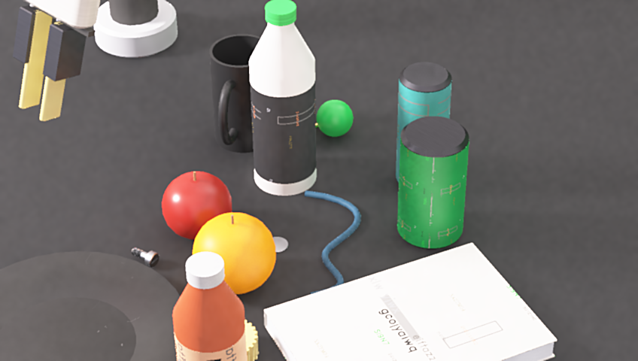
How far from the book at [414, 317] is the bolt at [147, 257] (centimetres)? Tell me briefly.
approx 27 cm
dist the can at [432, 182] to the point at [476, 143] (centimetres)? Tell me briefly.
It's about 21 cm.
Estimate depth: the bolt at [147, 257]. I need it in centimetres. Tell me briefly.
Around 134 cm.
distance from camera to the point at [488, 332] (centimetres)? Tell me briefly.
Estimated at 124 cm.
Depth to the can at [432, 182], please. I need it in centimetres. Tell me briefly.
131 cm.
Give me the range from the camera to the book at [414, 317]. I need it in centimetres. Tell me briefly.
125 cm, roughly.
is the point at [463, 318] further away than 200 cm from cam
Write 1 for yes and 0 for no.
0
What's the depth of the point at [476, 143] in this frame (centimetres)? Tell me briefly.
I'd say 151 cm.
